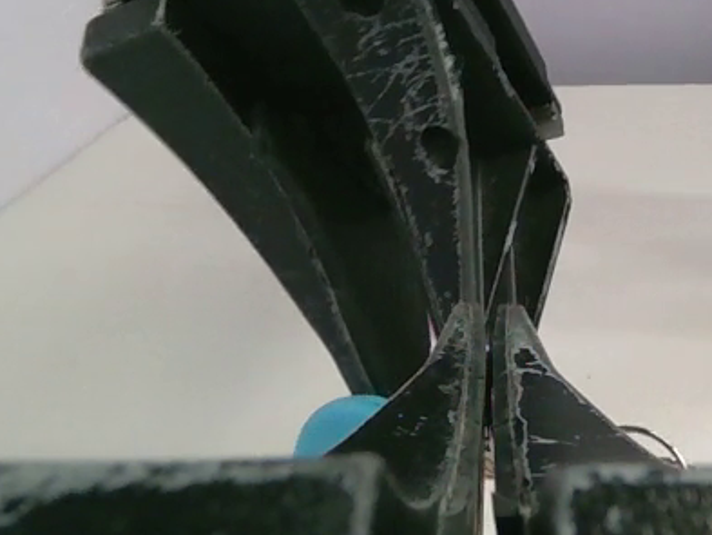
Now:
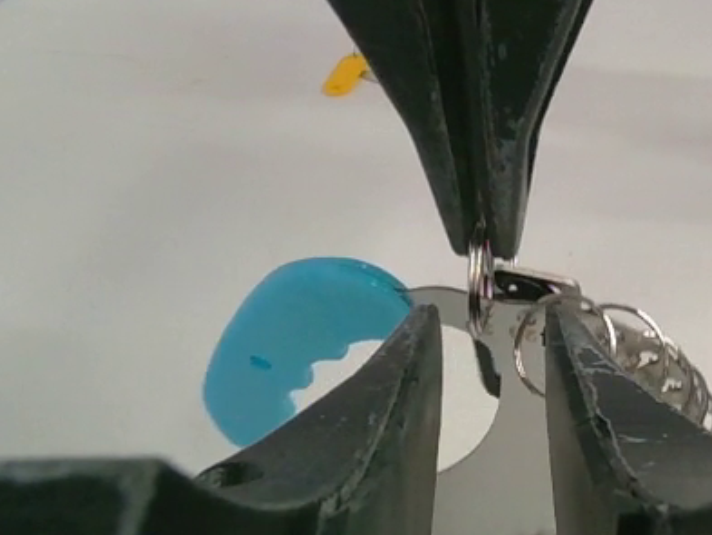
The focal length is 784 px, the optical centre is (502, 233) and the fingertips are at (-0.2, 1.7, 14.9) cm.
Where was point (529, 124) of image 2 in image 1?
[474, 302]
